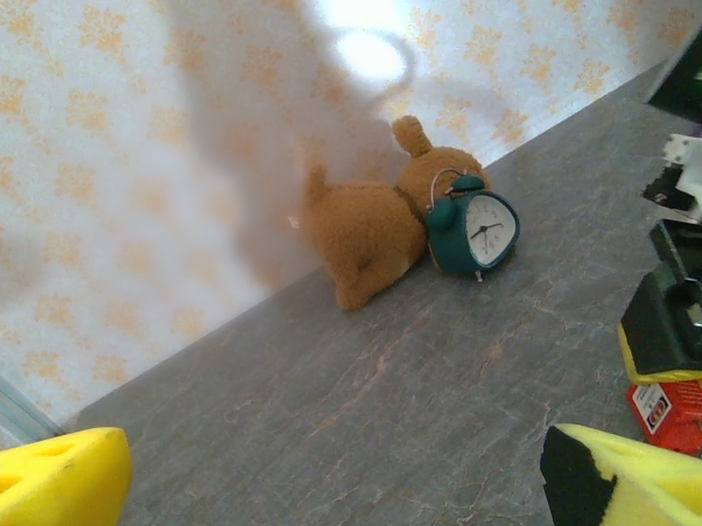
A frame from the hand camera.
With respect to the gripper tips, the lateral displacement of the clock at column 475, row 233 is 15.1 cm right.
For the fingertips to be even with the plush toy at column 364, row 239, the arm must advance 41.9 cm.
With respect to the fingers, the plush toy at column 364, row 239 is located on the right.
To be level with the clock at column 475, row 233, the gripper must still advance 38.2 cm.
